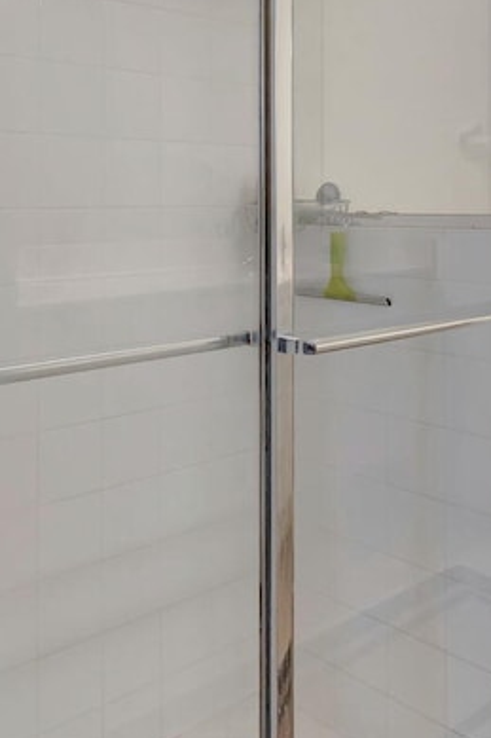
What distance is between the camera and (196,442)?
1350 millimetres

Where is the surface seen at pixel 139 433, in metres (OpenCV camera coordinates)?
(-0.16, 0.09, 1.42)

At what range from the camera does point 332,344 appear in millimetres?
1209

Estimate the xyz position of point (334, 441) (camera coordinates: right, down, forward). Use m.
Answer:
(0.13, 0.10, 1.36)

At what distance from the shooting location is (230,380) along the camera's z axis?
126 centimetres

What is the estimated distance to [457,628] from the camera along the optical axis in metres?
1.63

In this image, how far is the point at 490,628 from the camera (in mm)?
1666

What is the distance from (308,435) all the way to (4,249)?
1.60 ft

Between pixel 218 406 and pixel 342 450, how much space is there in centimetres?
21

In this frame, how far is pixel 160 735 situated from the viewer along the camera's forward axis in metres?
1.46

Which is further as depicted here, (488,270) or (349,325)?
(488,270)

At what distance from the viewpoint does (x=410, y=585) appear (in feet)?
5.12

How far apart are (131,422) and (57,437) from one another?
0.37 feet

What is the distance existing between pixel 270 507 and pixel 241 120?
518 millimetres

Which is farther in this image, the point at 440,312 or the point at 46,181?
the point at 440,312

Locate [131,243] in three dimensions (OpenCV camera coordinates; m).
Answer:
(-0.16, -0.17, 1.21)

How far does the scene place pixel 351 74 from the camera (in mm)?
1275

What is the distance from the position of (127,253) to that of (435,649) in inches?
34.3

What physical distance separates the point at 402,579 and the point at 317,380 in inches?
16.9

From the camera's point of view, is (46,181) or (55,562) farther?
(55,562)

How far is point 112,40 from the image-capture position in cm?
120
